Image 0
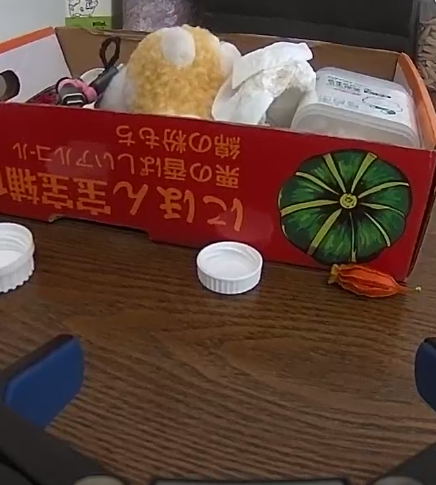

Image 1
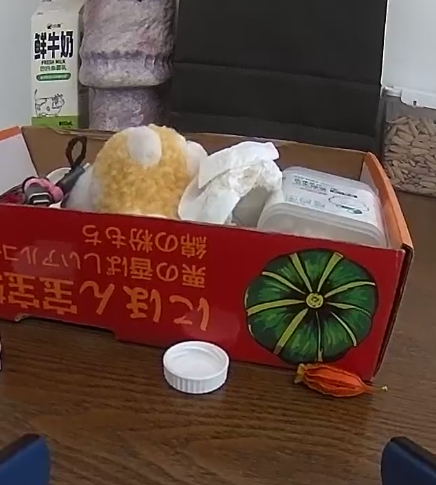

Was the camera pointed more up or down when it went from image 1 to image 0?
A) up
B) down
B
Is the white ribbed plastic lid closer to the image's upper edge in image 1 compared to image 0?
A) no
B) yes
A
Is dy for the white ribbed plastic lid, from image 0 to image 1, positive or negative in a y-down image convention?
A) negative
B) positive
B
